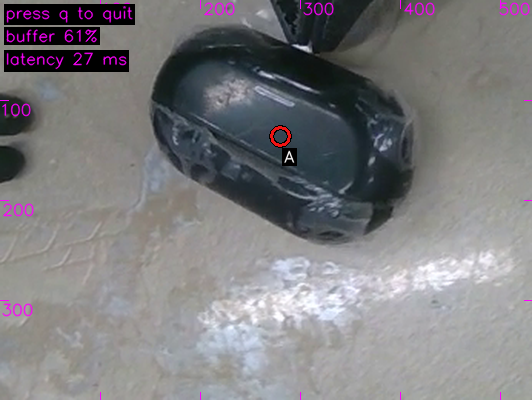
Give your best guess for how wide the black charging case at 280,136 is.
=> About 1.5 in, judging by the image.
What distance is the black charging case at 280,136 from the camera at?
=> The camera is 5.1 in from the black charging case at 280,136.
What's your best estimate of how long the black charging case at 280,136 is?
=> Roughly 2.5 in.
